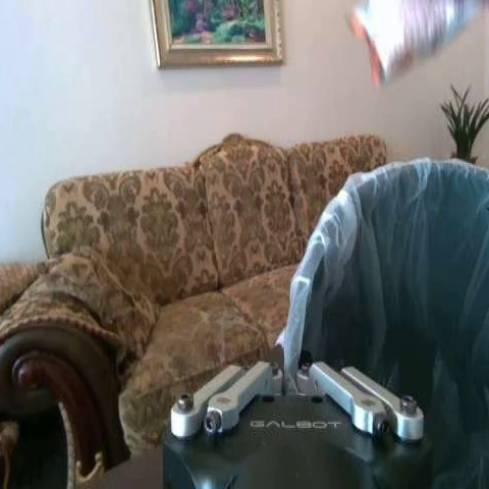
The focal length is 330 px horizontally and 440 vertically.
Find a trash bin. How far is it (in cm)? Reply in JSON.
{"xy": [441, 280], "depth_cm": 28.0}
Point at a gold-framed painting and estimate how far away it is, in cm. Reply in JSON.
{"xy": [199, 33], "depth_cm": 191.3}
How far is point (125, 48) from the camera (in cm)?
176.7
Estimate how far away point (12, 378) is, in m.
0.941
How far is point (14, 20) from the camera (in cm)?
156.3
